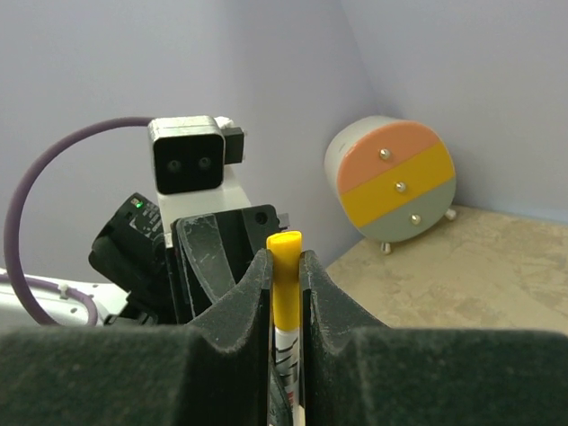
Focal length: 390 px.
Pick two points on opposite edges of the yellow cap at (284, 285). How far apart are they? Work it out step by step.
Physical span: about 3.9 cm
Opposite edges: (284, 232), (284, 330)
Span in the image = 330 - 232 = 98 px
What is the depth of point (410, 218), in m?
0.782
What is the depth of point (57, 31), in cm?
63.1
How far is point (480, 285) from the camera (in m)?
0.642
